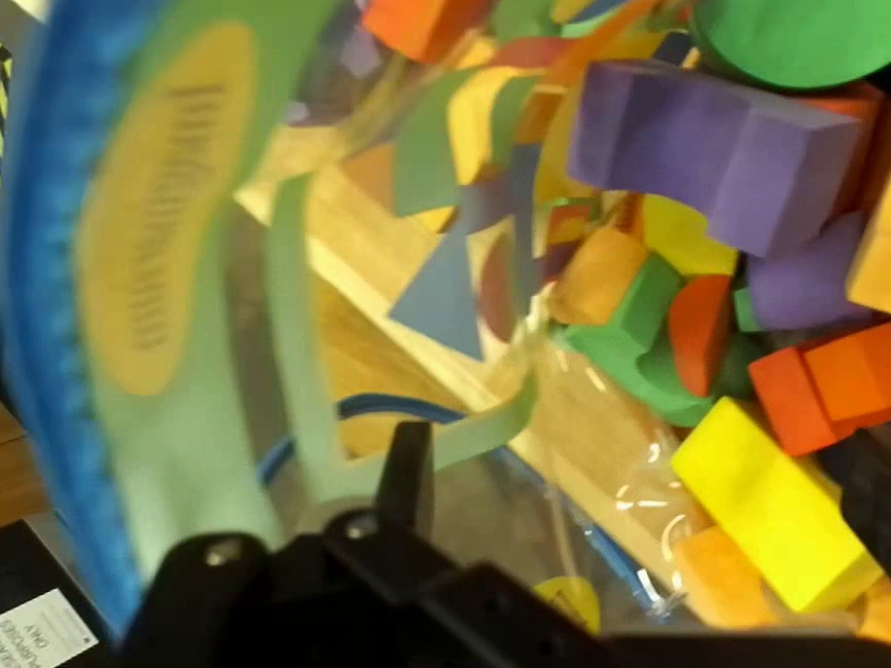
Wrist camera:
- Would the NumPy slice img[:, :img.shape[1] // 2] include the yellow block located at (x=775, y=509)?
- No.
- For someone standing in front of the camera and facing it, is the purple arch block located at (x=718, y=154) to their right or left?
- Left.
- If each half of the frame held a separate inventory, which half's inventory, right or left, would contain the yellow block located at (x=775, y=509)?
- Right.
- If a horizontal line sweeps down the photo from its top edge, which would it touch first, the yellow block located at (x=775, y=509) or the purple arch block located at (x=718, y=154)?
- The purple arch block.
